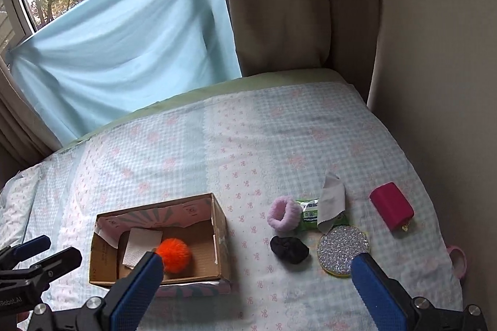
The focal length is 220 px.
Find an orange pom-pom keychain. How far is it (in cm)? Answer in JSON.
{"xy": [173, 250], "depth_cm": 42.2}
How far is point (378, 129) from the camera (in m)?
0.56
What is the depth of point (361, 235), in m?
0.41
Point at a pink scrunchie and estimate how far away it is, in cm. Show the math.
Pixel: (284, 212)
Opposite edges: (280, 231), (288, 195)
Size in pixels = sqrt((288 - 280)**2 + (231 - 195)**2) = 37 px
Real size ~ 7.2 cm
Distance = focal length * real size / size in pixels = 220 * 7.2 / 37 = 42.8 cm
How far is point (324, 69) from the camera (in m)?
0.79
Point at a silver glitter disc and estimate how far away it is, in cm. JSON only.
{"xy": [345, 242], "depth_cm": 41.7}
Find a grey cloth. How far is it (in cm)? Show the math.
Pixel: (332, 197)
Opposite edges: (318, 202), (345, 203)
Size in pixels = sqrt((345 - 318)**2 + (203 - 202)**2) = 27 px
Real size ~ 5.6 cm
Distance = focal length * real size / size in pixels = 220 * 5.6 / 27 = 45.6 cm
